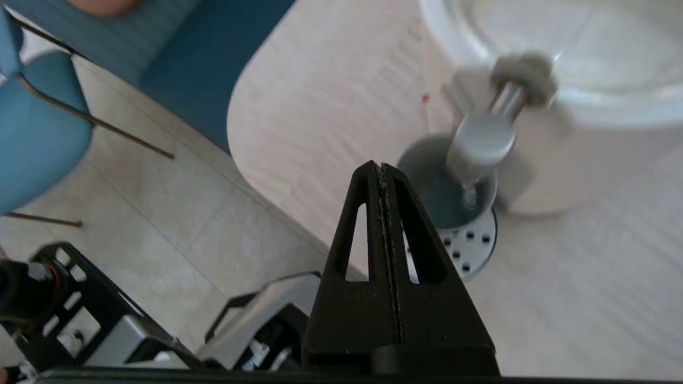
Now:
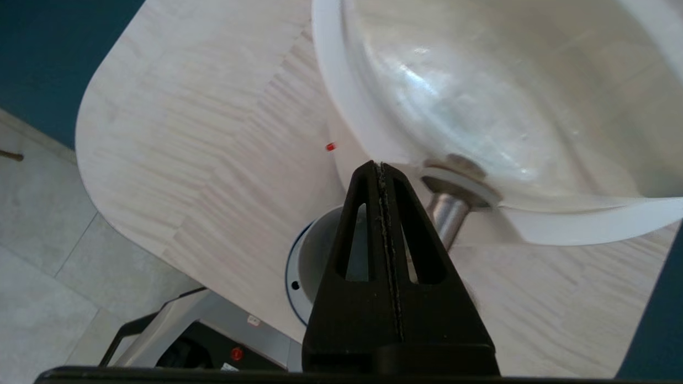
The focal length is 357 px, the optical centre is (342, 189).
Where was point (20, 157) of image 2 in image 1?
[172, 156]
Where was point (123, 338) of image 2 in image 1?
[229, 309]
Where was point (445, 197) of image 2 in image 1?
[506, 87]
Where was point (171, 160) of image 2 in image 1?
[294, 131]
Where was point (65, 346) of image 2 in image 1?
[184, 314]
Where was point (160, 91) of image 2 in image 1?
[291, 79]
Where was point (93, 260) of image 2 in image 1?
[212, 244]
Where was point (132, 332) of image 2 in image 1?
[237, 305]
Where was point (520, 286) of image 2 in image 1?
[608, 262]
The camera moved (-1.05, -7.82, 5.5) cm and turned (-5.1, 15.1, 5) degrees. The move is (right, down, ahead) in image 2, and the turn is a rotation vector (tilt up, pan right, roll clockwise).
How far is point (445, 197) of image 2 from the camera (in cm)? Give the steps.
In image 1: (506, 87)
Lens distortion: small
Corrected for the turn = (506, 87) rotated by (5.1, -15.1, -5) degrees = (395, 52)
Shift in y = 52 - 197 = -145 px
Pixels from centre = 52 - 189 = -137 px
Depth = (focal length * move down - pixels from centre * move ahead) / shift = (357 * (-7.82) - (-137) * 5.5) / (-145) = (-2791.74 - (-753.5)) / (-145) = -2038.24 / (-145) = 14.1 cm
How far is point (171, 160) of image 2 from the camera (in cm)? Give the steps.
In image 1: (294, 131)
Lens distortion: small
Corrected for the turn = (294, 131) rotated by (5.1, -15.1, -5) degrees = (183, 101)
Shift in y = 101 - 160 = -59 px
Pixels from centre = 101 - 189 = -88 px
Depth = (focal length * move down - pixels from centre * move ahead) / shift = (357 * (-7.82) - (-88) * 5.5) / (-59) = (-2791.74 - (-484)) / (-59) = -2307.74 / (-59) = 39.1 cm
